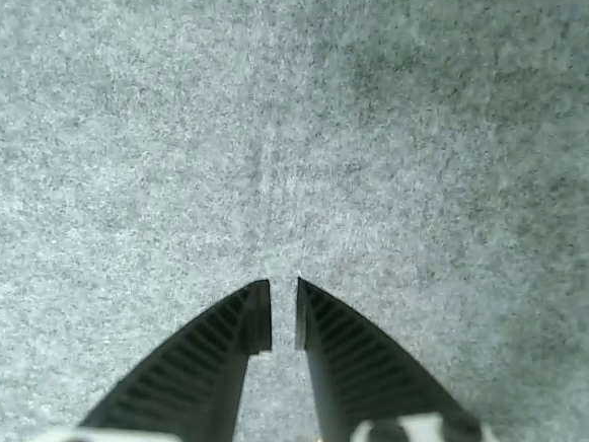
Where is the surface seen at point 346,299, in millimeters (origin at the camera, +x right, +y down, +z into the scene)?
(25, 38, 224)

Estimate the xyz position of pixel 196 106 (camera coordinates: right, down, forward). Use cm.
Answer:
(-4.1, -4.8, 19.2)

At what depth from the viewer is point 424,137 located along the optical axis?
0.197 metres

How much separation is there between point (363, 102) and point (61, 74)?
125mm

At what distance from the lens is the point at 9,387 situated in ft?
0.792

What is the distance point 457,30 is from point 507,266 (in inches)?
4.34

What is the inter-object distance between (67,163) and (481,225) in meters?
0.187

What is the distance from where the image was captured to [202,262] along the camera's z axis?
0.217m

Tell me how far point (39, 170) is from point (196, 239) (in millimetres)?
74

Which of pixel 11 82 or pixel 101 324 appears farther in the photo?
pixel 101 324

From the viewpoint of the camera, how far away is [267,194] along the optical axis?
0.673 feet

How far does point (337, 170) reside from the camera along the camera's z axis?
7.93 inches

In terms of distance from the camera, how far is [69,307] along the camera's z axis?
225 mm

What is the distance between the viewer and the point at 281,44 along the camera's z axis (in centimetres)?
18.3

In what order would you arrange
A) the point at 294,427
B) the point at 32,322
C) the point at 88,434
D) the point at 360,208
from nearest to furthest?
1. the point at 88,434
2. the point at 360,208
3. the point at 32,322
4. the point at 294,427

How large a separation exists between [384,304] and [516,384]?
3.41 inches

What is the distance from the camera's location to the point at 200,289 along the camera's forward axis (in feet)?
0.728

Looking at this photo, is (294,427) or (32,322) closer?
(32,322)

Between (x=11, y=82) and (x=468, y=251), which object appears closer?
(x=11, y=82)

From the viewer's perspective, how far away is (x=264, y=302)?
4.88 inches

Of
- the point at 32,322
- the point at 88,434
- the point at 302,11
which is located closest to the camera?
the point at 88,434

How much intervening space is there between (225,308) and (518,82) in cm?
15.4

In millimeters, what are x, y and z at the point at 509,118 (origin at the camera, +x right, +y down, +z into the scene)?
(91, -44, 195)
